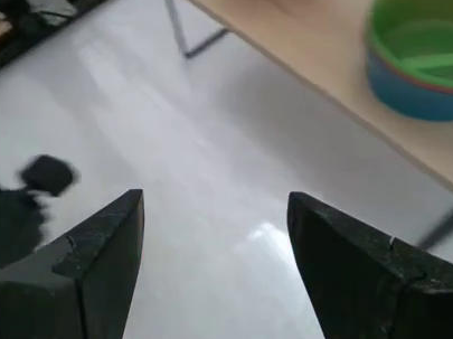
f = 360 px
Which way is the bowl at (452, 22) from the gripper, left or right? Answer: Hmm, right.
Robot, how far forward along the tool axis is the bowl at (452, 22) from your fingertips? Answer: 8.8 inches more.
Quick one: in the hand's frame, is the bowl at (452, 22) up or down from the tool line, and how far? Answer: You'd move 1.7 inches up.
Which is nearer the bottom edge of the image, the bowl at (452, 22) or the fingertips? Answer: The fingertips are closer to the bottom edge than the bowl at (452, 22).
